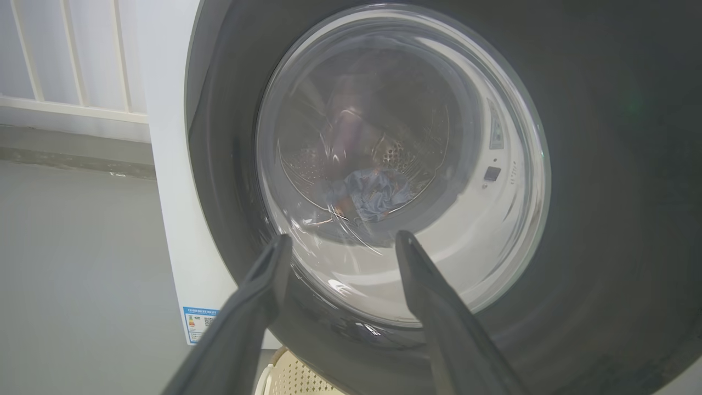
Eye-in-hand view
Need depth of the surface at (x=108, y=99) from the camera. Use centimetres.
100.9 cm
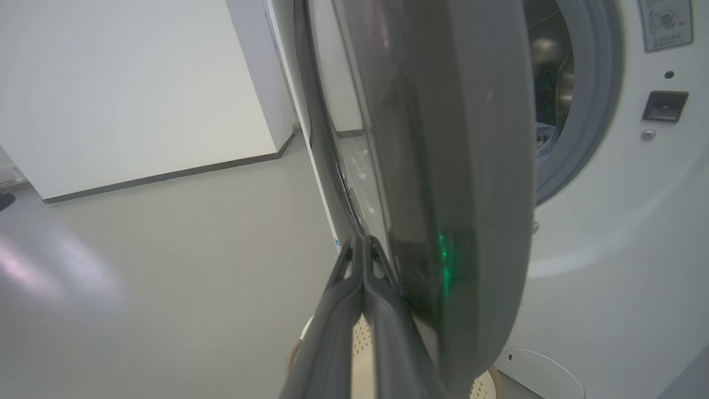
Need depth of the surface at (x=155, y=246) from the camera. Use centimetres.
112.6 cm
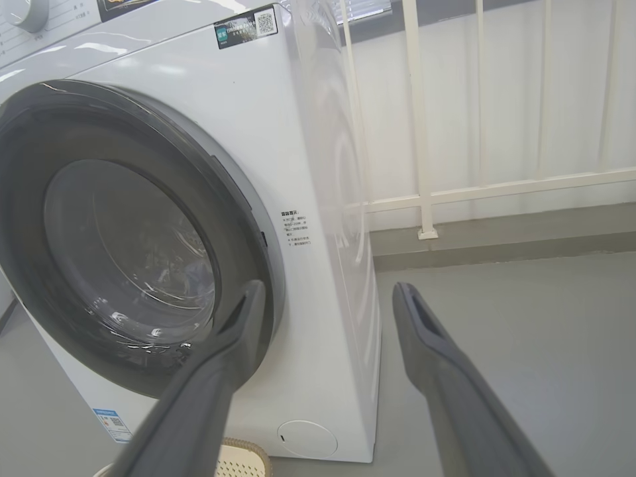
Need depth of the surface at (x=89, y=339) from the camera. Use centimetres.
53.4 cm
